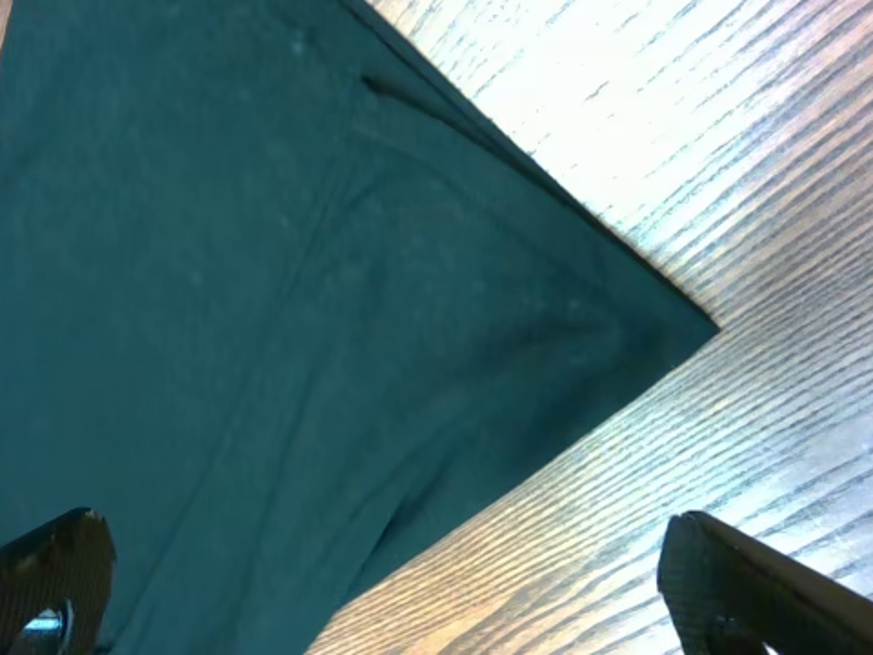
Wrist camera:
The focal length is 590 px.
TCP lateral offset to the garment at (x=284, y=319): left: 0.05 m
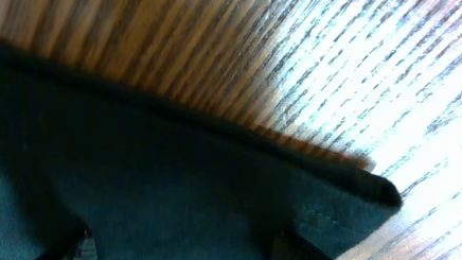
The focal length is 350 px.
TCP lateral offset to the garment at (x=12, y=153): left: 0.04 m
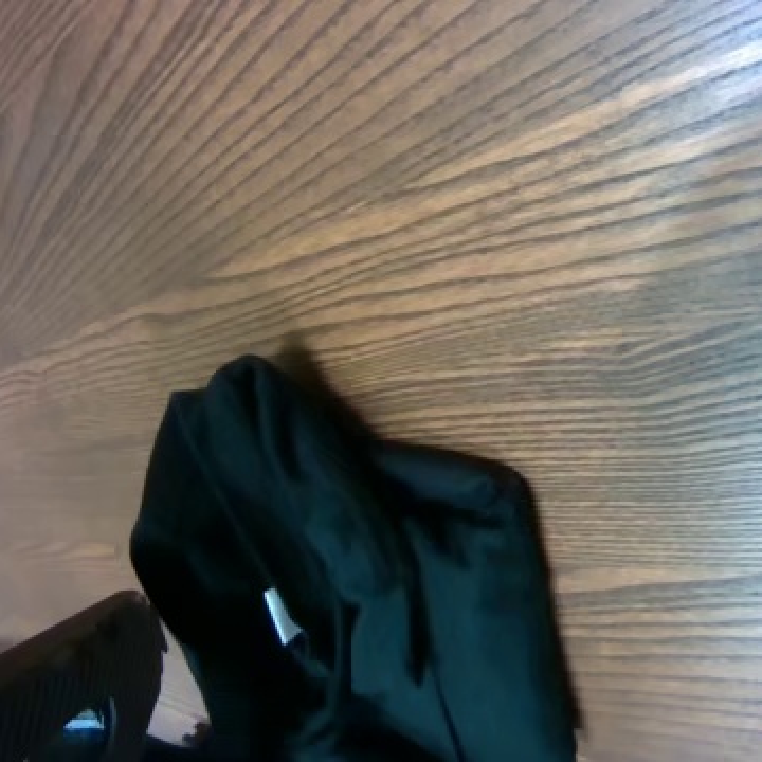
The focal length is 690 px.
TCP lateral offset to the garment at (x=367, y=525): left: 0.05 m
